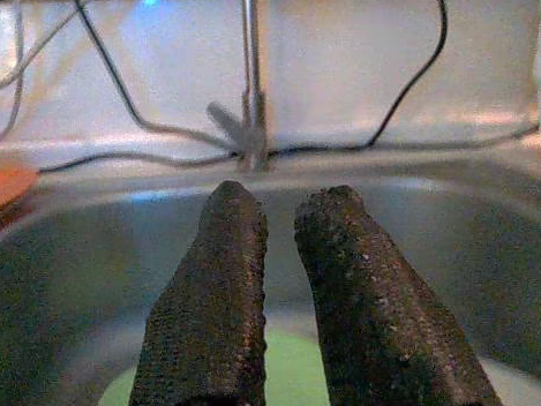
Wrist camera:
Q1. More than 100 cm between the camera and the point at x=486, y=165? Answer yes or no.
A1. no

Q2. From the camera's point of view, is the point at x=290, y=106 or the point at x=89, y=375 farther away?
A2. point at x=290, y=106

Q3. Okay, the point at x=387, y=276 versus the point at x=300, y=217: which one's closer to the camera?
A3. point at x=387, y=276

Q4. Tell me the distance from the camera to the point at x=171, y=67. Measure in cm.
A4. 53.5

Q5. Please report the distance between the lens and the point at x=218, y=14. Measure in cm.
A5. 52.0

